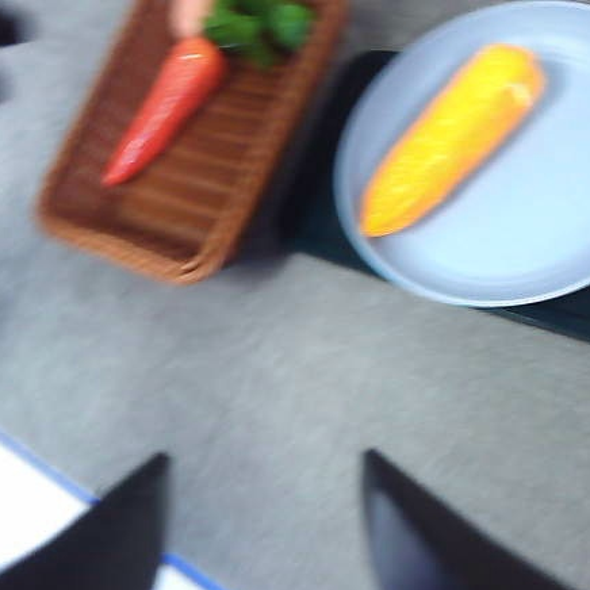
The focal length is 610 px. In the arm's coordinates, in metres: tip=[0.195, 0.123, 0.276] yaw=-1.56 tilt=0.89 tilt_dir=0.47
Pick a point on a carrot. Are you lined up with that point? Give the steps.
Carrot: at (164, 108)
Going straight down, the gripper lands at: (487, 543)
Gap right in the image: about -0.189 m
Gap up in the image: about 0.319 m
Image right, in the arm's axes = (cos(yaw), sin(yaw)) = (cos(-1.56), sin(-1.56)) = (0.011, -1.000)
Image up, in the arm's axes = (-sin(yaw), cos(yaw)) = (1.000, 0.011)
Move = gap right * image right + gap up * image up = -0.189 * (0.011, -1.000) + 0.319 * (1.000, 0.011) = (0.317, 0.193) m
New position = tip + move = (0.195, 0.123) + (0.317, 0.193) = (0.512, 0.316) m
Length of the move = sqrt(0.317^2 + 0.193^2) = 0.371 m
Lined up (within 0.02 m)? 0.371 >= 0.02, so no
